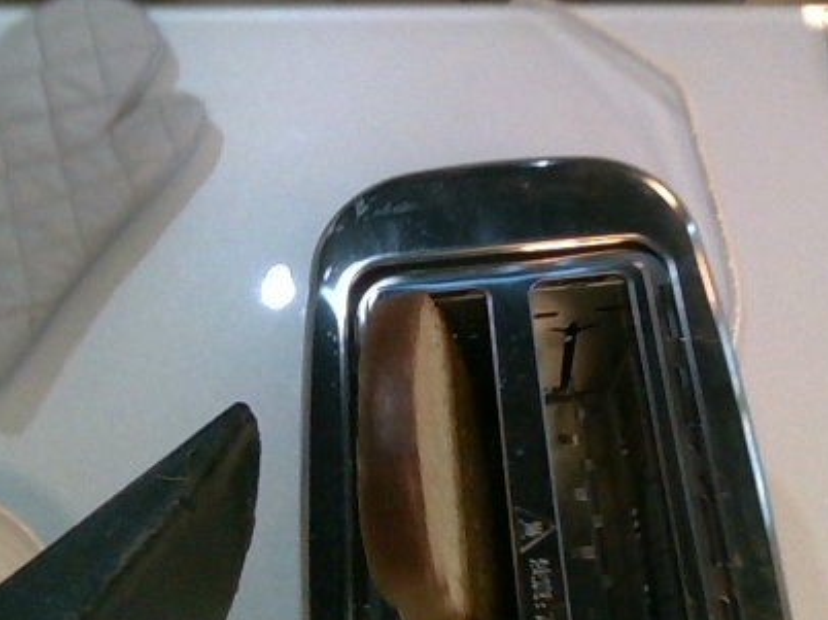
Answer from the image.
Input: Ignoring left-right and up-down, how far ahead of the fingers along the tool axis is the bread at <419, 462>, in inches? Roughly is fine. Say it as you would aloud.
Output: three inches
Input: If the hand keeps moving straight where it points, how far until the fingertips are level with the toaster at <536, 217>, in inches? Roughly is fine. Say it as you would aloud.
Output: eight inches
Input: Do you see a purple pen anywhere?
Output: no
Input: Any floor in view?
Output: no
